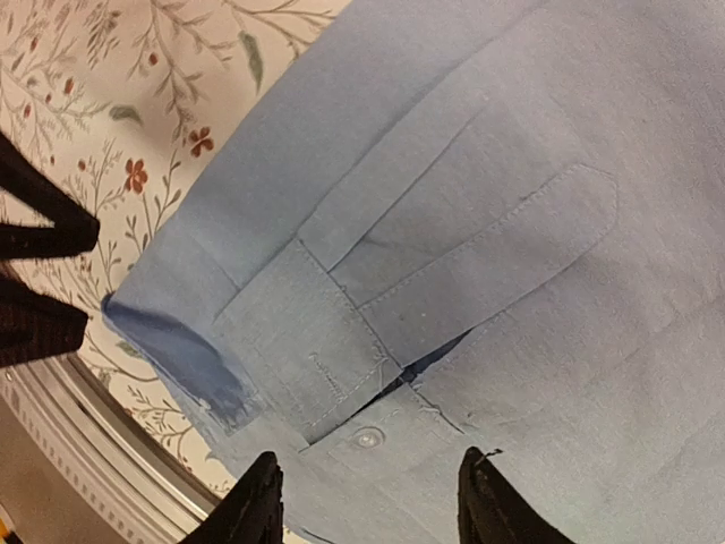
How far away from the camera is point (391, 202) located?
0.147 meters

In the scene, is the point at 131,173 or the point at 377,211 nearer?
the point at 377,211

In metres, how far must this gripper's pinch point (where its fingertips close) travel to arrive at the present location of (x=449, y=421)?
0.078

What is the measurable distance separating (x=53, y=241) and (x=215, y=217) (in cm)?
7.4

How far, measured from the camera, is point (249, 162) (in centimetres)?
15.5

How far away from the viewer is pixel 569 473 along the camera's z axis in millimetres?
153

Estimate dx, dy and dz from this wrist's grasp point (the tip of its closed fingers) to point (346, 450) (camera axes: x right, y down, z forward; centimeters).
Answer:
(-1.0, 3.5, 7.9)

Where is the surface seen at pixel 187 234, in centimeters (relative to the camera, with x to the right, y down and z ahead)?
(-8.2, -1.7, 16.6)

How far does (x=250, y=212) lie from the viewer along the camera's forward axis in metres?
0.161

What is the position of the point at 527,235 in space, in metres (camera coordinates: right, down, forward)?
(0.062, -0.013, 0.139)

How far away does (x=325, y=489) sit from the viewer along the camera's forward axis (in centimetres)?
17.9

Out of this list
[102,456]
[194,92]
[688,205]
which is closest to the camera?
[688,205]

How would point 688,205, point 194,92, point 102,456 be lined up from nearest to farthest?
point 688,205 < point 194,92 < point 102,456

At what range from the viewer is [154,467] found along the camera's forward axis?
0.206 metres

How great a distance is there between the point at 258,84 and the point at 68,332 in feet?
0.419

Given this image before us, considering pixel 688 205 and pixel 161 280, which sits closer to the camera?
pixel 688 205

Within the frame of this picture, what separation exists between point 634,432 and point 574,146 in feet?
0.444

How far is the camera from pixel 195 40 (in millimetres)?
157

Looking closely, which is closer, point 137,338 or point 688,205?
point 688,205

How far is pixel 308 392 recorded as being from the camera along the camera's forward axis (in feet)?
0.539

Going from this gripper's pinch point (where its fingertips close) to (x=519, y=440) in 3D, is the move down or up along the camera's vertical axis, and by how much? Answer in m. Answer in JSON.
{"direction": "down", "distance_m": 0.026}

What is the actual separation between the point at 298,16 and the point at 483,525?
19.6 cm

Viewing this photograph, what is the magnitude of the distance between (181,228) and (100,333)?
0.103 meters

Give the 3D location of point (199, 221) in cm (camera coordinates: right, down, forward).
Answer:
(-7.5, -2.2, 16.5)

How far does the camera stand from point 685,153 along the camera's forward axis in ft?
0.397

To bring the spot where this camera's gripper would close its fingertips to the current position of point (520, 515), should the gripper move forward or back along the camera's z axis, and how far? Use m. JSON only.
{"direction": "back", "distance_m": 0.034}

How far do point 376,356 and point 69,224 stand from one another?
0.424ft
